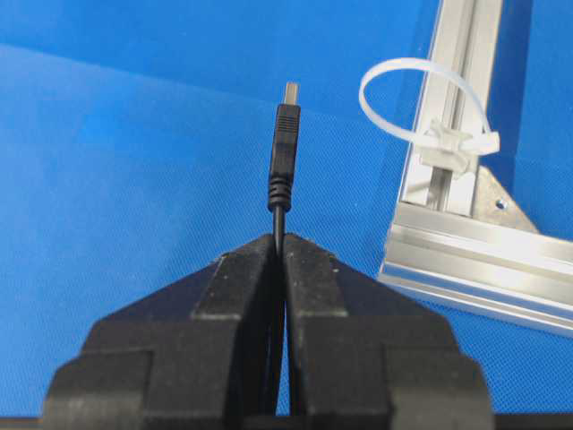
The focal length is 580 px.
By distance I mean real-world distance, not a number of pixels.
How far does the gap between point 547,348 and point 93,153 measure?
0.740 feet

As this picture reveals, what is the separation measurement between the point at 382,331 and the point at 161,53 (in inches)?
10.84

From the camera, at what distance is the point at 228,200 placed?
0.275 metres

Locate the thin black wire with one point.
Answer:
(278,219)

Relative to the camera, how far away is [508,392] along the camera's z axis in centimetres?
23.2

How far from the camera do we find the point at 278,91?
30.5cm

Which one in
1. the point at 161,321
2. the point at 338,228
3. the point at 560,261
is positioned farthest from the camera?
the point at 338,228

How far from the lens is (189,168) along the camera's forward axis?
11.16 inches

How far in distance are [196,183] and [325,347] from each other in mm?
213

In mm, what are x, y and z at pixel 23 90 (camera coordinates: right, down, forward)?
(-137, -70, 307)

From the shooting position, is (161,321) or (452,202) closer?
(161,321)

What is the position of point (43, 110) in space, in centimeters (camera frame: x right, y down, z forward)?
(-12.4, -5.8, 30.1)

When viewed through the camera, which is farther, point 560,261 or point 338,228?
point 338,228

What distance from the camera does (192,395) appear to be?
0.216 ft

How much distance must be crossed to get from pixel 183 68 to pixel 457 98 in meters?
0.144

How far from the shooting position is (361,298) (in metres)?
0.093

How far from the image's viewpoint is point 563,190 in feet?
0.902

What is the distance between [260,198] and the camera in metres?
0.276
